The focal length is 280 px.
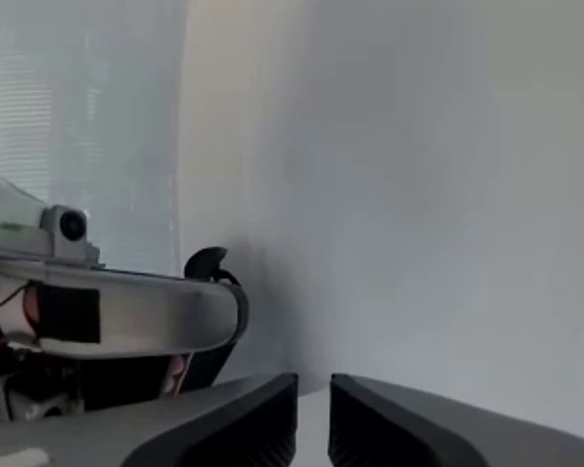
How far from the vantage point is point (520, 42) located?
0.253 m

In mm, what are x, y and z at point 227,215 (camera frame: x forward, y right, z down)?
(1269, -294, -81)

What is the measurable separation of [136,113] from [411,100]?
3.738 ft

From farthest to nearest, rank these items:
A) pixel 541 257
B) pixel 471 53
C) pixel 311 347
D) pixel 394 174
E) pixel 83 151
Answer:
pixel 83 151 → pixel 311 347 → pixel 394 174 → pixel 471 53 → pixel 541 257

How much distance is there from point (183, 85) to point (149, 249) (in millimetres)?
742

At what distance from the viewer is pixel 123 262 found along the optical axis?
1121 mm

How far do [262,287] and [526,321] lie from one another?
2.997 ft

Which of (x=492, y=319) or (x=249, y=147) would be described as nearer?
(x=492, y=319)

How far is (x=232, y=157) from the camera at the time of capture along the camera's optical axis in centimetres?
126.7

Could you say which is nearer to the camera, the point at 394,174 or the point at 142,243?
the point at 394,174

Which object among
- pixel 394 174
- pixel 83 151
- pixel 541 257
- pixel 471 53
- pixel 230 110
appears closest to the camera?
pixel 541 257

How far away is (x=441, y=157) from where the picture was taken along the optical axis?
15.43 inches

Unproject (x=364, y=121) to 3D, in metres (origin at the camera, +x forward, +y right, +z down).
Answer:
(0.554, 0.148, -0.232)

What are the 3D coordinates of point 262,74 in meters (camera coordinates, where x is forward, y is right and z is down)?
(1.015, -0.117, -0.612)

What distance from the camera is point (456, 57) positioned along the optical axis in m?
0.344

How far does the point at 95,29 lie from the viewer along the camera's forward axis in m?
0.989

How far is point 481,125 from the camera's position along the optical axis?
325mm

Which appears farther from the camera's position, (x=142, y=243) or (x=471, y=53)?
(x=142, y=243)

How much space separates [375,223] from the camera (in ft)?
1.775

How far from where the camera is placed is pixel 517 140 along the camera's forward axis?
0.281 meters

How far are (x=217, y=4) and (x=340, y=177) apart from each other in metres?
1.264

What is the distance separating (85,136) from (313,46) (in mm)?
982

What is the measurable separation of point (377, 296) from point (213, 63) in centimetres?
126.7
